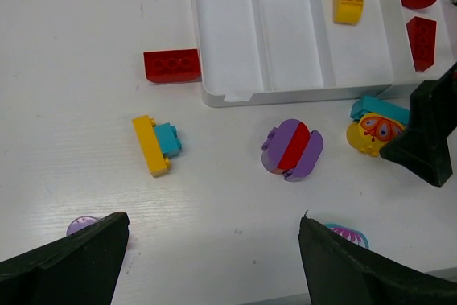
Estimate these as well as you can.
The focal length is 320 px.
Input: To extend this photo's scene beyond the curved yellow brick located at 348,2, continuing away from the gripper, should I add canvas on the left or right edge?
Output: right
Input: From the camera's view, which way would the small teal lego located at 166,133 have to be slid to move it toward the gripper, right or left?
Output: right
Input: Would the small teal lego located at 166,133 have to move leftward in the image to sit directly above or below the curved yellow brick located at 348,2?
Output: no
